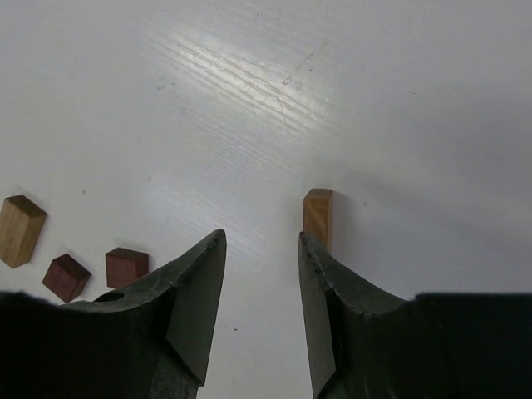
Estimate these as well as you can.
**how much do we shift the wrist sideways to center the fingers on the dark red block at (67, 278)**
The sideways correction needed to align the end effector with the dark red block at (67, 278) is 0.166 m left.

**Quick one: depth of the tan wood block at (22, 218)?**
The tan wood block at (22, 218) has a depth from the camera of 0.267 m.

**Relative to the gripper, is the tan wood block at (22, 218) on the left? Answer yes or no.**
yes

